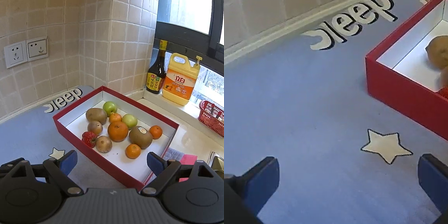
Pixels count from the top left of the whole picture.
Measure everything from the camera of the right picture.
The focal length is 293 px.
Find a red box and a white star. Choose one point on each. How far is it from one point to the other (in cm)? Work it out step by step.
Red box: pixel (429, 118), depth ≈ 33.0 cm
White star: pixel (386, 145), depth ≈ 33.2 cm
Offset across the image ≈ 5.9 cm
Depth offset = 33.2 - 33.0 = 0.2 cm
Total distance = sqrt(offset across the image^2 + depth offset^2) = sqrt(5.9^2 + 0.2^2) = 5.9 cm
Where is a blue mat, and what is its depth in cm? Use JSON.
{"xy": [254, 114], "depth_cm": 37.4}
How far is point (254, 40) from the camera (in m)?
0.467
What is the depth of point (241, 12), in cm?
42.4
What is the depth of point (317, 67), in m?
0.438
